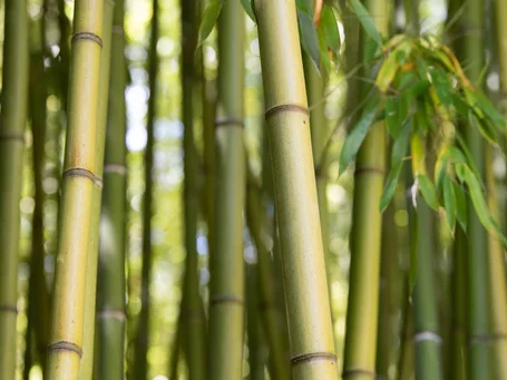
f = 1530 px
1. Tell me the width of the bamboo leaf at (x=358, y=134) in the real world.
0.02 m
2. How far away from the viewer does the bamboo node ring at (x=313, y=358) sit?
A. 1.60 m
B. 0.91 m
A
3. Checking: how far is the bamboo leaf at (x=358, y=134) from my camera right now?
A. 1.27 m
B. 0.80 m
C. 2.02 m
C
4. How far does the bamboo leaf at (x=358, y=134) sit from the bamboo node ring at (x=313, y=358)?
A. 0.27 m
B. 0.49 m
B
